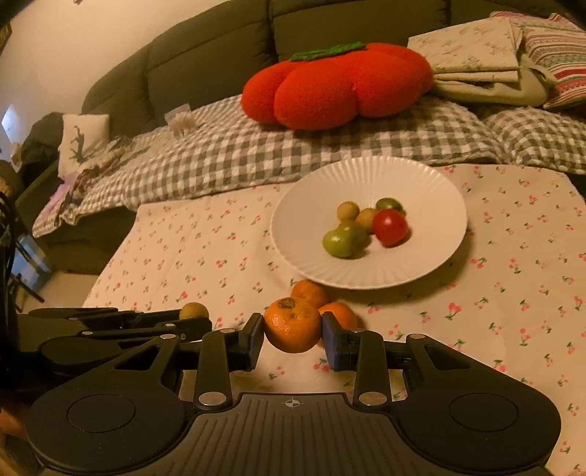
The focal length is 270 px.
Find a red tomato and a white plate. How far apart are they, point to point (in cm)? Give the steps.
Red tomato: pixel (389, 225), depth ≈ 26.5 cm
White plate: pixel (434, 205), depth ≈ 27.4 cm
Gap across the image ≈ 6.5 cm
Depth gap = 27.4 - 26.5 = 0.9 cm
Distance = √(gap across the image² + depth gap²) = √(6.5² + 0.9²) = 6.6 cm
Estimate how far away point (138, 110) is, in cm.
93.6
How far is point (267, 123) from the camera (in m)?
0.47
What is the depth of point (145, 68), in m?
0.86
